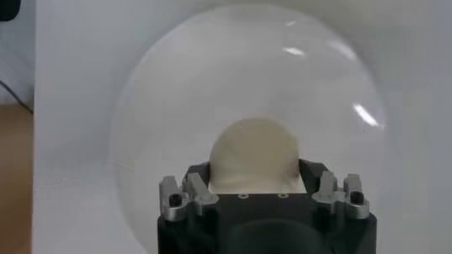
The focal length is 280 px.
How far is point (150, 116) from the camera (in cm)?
28.6
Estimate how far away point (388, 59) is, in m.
0.36
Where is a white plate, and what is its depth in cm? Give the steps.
Position in the image: (250, 54)
Edge pixels: (109, 144), (376, 94)
Apparent size = √((376 - 109)² + (144 - 94)²) = 272 px
Physical size ≈ 30.0 cm
Distance = focal length · physical size / apparent size = 280 · 30.0 / 272 = 30.9 cm
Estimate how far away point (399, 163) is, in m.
0.37
